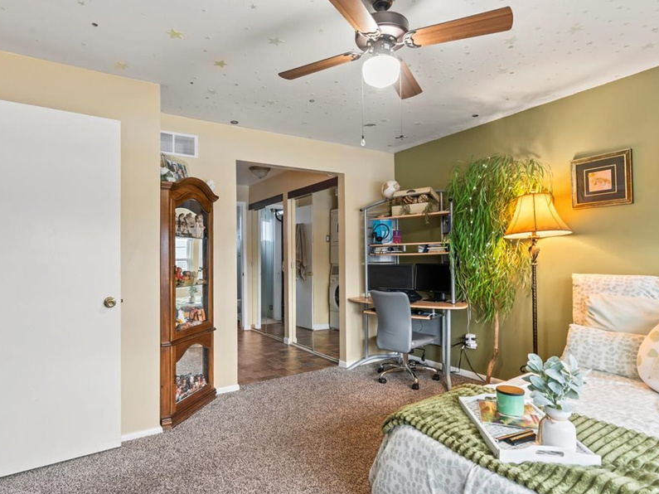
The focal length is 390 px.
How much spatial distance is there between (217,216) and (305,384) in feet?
5.76

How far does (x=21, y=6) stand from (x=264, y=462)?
271cm

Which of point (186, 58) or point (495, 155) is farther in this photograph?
point (495, 155)

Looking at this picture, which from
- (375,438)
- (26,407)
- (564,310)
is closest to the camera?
(26,407)

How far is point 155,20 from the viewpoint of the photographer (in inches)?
78.2

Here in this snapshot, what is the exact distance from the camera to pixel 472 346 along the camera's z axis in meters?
3.64

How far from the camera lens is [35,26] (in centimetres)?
201

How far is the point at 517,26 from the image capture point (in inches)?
83.1

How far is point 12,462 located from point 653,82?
4493 millimetres

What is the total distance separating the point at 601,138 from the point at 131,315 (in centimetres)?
354

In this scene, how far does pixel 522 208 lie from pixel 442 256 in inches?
48.4

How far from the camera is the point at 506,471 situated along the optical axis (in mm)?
1269

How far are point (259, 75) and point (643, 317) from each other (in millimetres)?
2818

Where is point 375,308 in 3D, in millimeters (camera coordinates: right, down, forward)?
(436, 594, 3780)

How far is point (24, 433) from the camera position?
2.14 m

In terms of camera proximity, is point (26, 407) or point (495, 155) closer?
point (26, 407)

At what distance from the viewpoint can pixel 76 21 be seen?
77.6 inches

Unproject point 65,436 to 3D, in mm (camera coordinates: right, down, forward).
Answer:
(-1549, 1107, 2254)

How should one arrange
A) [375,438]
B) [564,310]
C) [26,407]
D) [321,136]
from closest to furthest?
1. [26,407]
2. [375,438]
3. [564,310]
4. [321,136]

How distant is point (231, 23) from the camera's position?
79.9 inches

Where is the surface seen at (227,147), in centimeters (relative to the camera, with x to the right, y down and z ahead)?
(-94, -92, 356)

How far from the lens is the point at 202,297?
10.8ft
